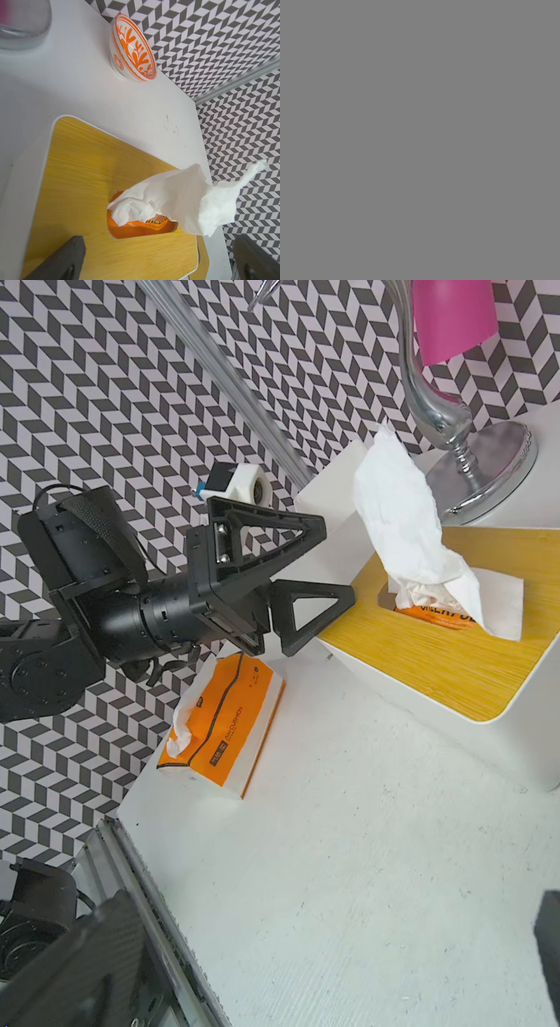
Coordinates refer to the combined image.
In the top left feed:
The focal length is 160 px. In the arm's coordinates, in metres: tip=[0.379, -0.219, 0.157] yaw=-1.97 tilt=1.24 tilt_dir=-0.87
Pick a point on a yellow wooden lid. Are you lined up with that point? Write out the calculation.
Yellow wooden lid: at (84, 174)
Where the gripper would land, going straight down: (109, 241)
Gap right in the image ≈ -0.031 m
Gap up in the image ≈ 0.039 m
Image right, in the arm's axes = (cos(yaw), sin(yaw)) = (cos(-1.97), sin(-1.97)) = (-0.389, -0.921)
Image up, in the arm's axes = (-sin(yaw), cos(yaw)) = (0.921, -0.389)
Move = gap right · image right + gap up · image up = -0.031 · (-0.389, -0.921) + 0.039 · (0.921, -0.389) = (0.048, 0.013) m
Target = tip + move = (0.379, -0.219) + (0.048, 0.013) = (0.427, -0.206) m
Distance to move = √(0.048² + 0.013²) = 0.050 m
Lined up (within 0.02 m)? 0.050 ≥ 0.02, so no
